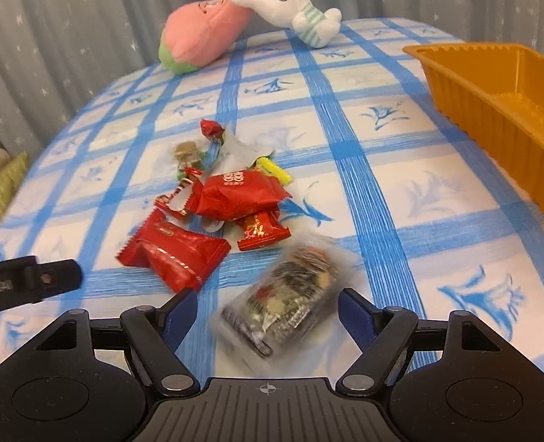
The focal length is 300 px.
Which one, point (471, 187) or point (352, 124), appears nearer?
point (471, 187)

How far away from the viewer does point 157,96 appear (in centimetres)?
46.6

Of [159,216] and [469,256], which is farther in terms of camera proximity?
[159,216]

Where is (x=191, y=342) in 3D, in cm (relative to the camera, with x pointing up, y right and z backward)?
(-7.1, -4.7, -16.7)

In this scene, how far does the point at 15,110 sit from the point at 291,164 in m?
1.070

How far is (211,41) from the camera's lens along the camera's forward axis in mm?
469

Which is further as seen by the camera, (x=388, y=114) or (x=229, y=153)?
(x=388, y=114)

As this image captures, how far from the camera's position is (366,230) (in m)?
0.199

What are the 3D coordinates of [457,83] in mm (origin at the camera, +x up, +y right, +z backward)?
(110, 150, -200)

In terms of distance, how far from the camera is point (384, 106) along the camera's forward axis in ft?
0.999

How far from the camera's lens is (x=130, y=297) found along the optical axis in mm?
199

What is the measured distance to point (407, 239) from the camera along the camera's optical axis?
18.6 centimetres

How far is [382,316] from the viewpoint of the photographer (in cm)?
9.3

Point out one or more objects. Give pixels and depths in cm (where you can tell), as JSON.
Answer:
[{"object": "bigger red packet", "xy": [241, 194], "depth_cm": 19.8}, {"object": "empty orange tray", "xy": [536, 157]}]

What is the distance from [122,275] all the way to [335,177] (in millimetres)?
183

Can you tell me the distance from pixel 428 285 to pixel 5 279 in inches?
8.24

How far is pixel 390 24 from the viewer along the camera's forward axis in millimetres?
560

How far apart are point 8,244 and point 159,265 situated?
27.2 cm
